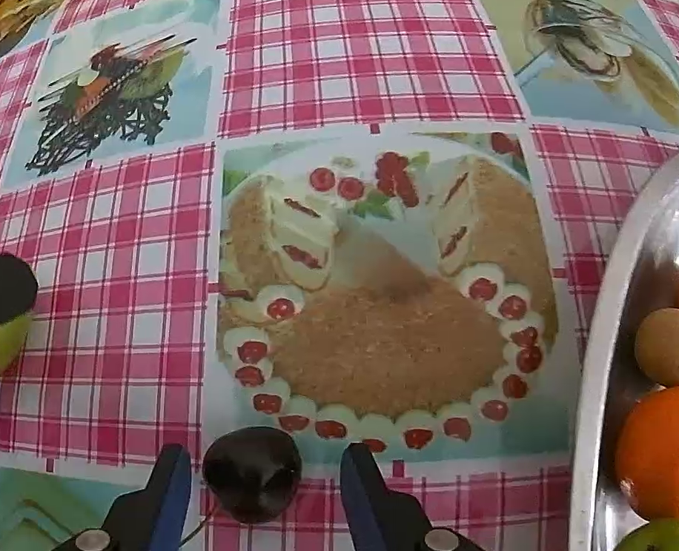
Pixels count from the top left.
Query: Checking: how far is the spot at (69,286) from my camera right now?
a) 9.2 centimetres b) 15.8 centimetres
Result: b)
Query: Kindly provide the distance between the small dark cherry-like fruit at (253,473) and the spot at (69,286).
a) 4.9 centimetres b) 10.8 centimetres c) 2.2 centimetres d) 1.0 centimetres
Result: b)
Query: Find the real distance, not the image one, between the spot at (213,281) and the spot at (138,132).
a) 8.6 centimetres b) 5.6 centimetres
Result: a)
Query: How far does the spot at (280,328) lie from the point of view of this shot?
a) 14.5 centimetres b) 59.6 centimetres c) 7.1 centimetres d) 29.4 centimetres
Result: a)
